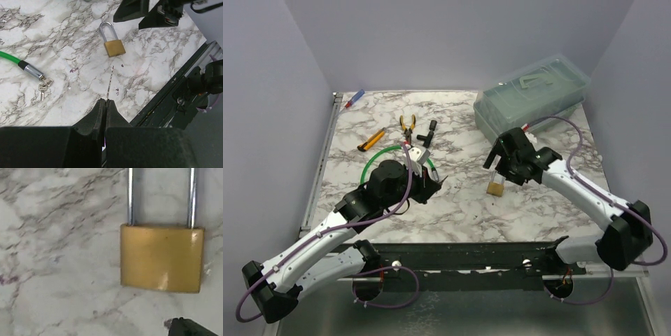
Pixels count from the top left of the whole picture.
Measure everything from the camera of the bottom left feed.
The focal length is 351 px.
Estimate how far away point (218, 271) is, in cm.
24.4
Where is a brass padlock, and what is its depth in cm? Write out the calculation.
Pixel: (162, 257)
Edge pixels: (128, 204), (196, 204)
Apparent size = 196 - 128 = 68 px
Physical size ≈ 4.7 cm
Depth = focal length × physical size / apparent size = 351 × 4.7 / 68 = 24.3 cm
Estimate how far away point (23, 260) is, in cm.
29.9
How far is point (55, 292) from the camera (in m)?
0.299
